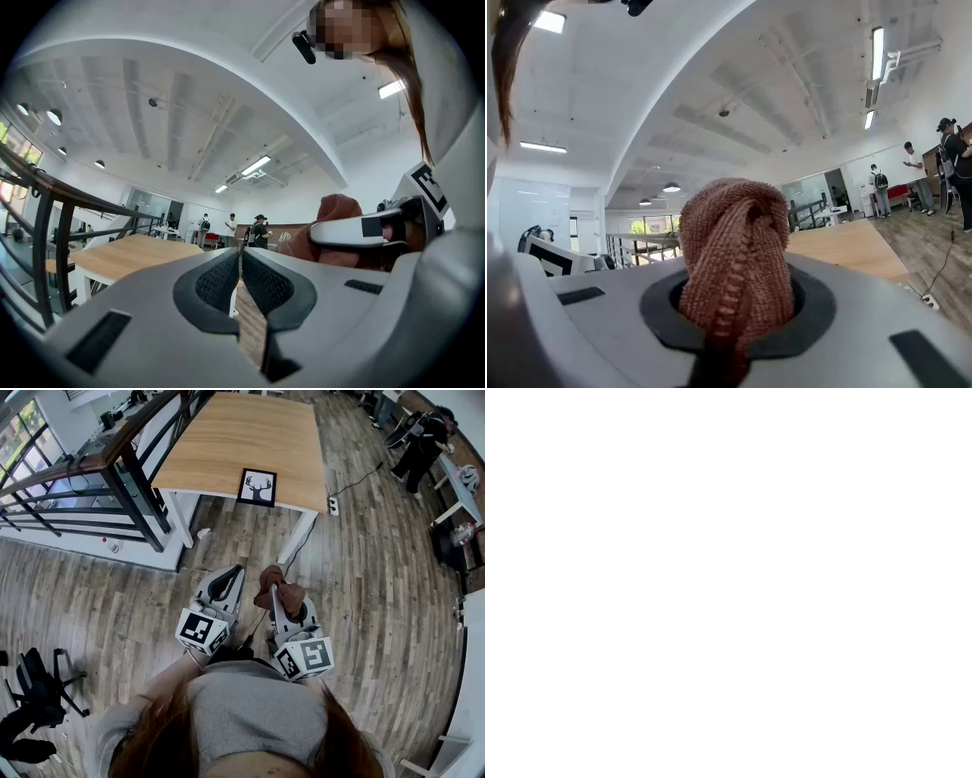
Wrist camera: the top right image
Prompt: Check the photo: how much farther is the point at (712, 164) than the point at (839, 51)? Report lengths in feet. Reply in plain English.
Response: The point at (712, 164) is farther by 18.1 ft.

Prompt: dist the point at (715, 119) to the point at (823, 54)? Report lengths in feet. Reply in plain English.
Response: Around 10.2 ft, point to point.

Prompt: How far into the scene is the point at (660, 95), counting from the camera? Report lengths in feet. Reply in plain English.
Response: Somewhere near 4.0 ft.

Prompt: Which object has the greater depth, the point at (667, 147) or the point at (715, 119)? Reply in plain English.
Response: Looks like the point at (667, 147).

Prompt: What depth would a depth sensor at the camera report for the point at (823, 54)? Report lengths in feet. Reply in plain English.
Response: The depth is 5.9 ft.

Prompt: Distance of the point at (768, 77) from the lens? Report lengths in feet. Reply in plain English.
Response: I'd say 8.3 ft.

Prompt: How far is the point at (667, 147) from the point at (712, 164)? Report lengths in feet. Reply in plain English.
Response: Somewhere around 8.5 ft.

